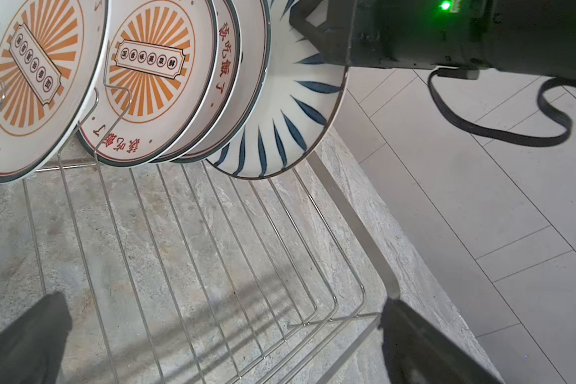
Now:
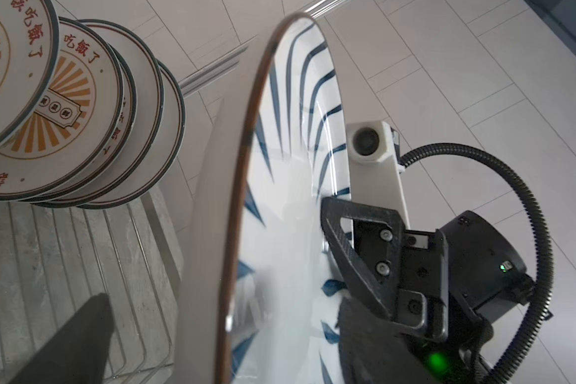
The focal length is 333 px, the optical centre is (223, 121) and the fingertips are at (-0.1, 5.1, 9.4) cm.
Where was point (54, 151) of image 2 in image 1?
[171, 105]
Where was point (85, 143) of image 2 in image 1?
[194, 87]
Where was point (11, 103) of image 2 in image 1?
[89, 64]
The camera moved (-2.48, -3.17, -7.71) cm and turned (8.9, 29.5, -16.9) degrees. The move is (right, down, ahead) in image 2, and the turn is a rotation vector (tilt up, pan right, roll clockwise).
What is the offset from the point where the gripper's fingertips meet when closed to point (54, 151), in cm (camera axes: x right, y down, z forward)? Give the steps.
Match in image 1: (171, 105)
Lens distortion: small
Corrected for the turn = (171, 105) rotated by (-8.9, -29.5, 16.9) degrees = (-37, 112)
Parallax in x = -37 − 54 = -91 px
Pixels from centre = -37 − 223 = -260 px
Depth = (focal length × move right − pixels from centre × move ahead) / parallax = (333 × (-2.48) − (-260) × (-7.71)) / (-91) = (-825.84 − 2004.6) / (-91) = -2830.44 / (-91) = 31.1 cm
Right of the camera ≈ -15.7 cm
Down from the camera ≈ 2.6 cm
From the fingertips = (right, down, depth) − fingertips = (-15.7, 2.6, 31.1) − (-0.1, 5.1, 9.4) = (-15.6, -2.5, 21.7) cm
Between the fingers? no
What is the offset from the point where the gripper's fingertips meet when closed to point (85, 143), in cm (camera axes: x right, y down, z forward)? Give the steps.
Match in image 1: (194, 87)
Lens distortion: small
Corrected for the turn = (194, 87) rotated by (-8.9, -29.5, 16.9) degrees = (4, 100)
Parallax in x = 4 − 85 = -81 px
Pixels from centre = 4 − 223 = -219 px
Depth = (focal length × move right − pixels from centre × move ahead) / parallax = (333 × (-2.48) − (-219) × (-7.71)) / (-81) = (-825.84 − 1688.49) / (-81) = -2514.33 / (-81) = 31.0 cm
Right of the camera ≈ -12.9 cm
Down from the camera ≈ 1.9 cm
From the fingertips = (right, down, depth) − fingertips = (-12.9, 1.9, 31.0) − (-0.1, 5.1, 9.4) = (-12.8, -3.2, 21.6) cm
Between the fingers? no
